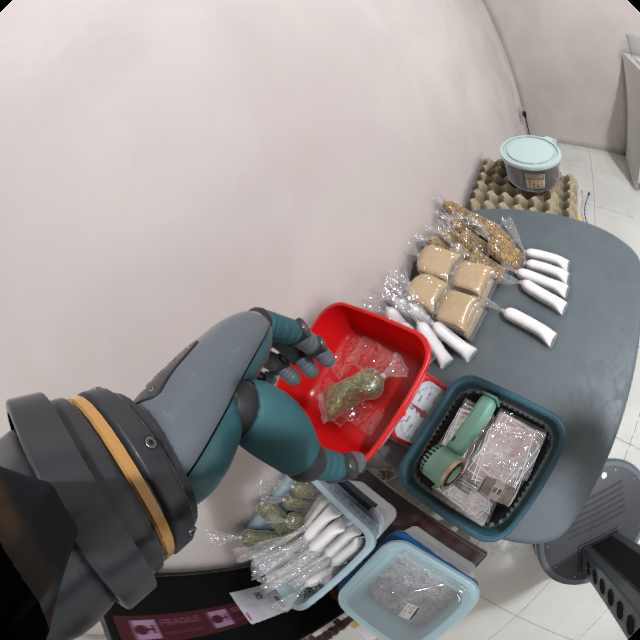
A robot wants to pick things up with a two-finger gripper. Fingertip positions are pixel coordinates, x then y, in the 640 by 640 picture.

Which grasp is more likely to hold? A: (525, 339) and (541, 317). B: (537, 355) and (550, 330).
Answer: A

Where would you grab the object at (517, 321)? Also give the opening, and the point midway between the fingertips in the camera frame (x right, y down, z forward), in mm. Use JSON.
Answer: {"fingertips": [[519, 333], [528, 313]], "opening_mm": 50, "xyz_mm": [412, 7, 430]}

